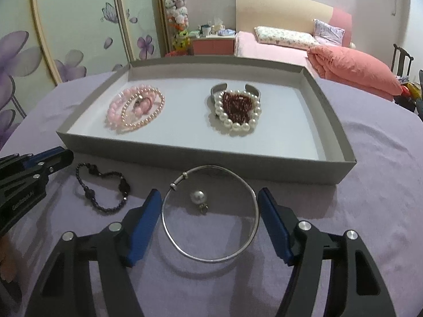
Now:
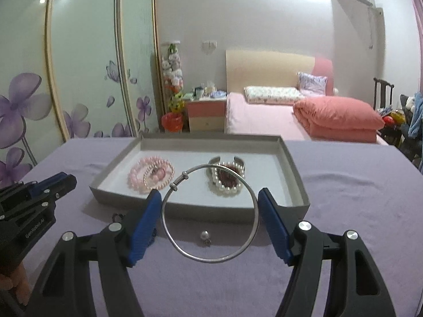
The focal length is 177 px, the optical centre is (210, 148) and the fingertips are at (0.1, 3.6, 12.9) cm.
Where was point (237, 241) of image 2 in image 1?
[244, 209]
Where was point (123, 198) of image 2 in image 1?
[97, 142]
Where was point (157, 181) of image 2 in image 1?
[140, 115]
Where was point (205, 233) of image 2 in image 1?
[199, 193]
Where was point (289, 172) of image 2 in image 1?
[318, 112]
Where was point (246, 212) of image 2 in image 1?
[263, 161]
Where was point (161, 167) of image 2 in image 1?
[147, 97]
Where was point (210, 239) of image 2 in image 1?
[206, 204]
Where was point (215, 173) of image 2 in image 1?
[219, 102]
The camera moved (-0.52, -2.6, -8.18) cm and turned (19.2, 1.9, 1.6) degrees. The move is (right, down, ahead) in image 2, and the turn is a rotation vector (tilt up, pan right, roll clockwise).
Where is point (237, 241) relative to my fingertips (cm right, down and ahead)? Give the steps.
In image 1: (244, 209)
Lens distortion: too large to triangulate
Depth ≈ 18.8 cm
Right of the camera ≈ 3.3 cm
Down from the camera ≈ 11.2 cm
Offset = (right, down, depth) - fingertips = (3.3, 11.2, 18.8) - (0.1, 3.6, 12.9) = (3.2, 7.6, 5.9) cm
Between the fingers? no
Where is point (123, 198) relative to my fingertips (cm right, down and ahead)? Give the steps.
In image 1: (97, 142)
Lens distortion: too large to triangulate
Depth ≈ 22.0 cm
Right of the camera ≈ -12.2 cm
Down from the camera ≈ 7.0 cm
Offset = (right, down, depth) - fingertips = (-12.2, 7.0, 22.0) - (0.1, 3.6, 12.9) = (-12.3, 3.4, 9.1) cm
Between the fingers? no
